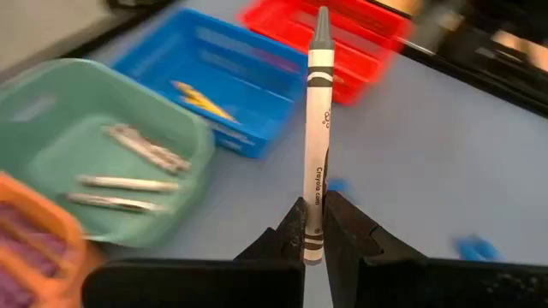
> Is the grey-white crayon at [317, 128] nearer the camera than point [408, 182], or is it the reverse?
grey-white crayon at [317, 128]
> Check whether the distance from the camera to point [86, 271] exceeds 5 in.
Yes
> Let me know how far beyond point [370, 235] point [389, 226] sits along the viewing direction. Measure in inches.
6.7
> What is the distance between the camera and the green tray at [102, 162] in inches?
9.4
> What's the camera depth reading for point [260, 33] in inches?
11.0
